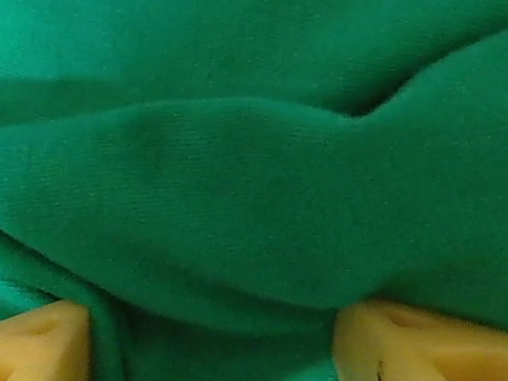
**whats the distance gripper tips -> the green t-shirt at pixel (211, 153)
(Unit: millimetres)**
Around 34 millimetres to the green t-shirt at pixel (211, 153).

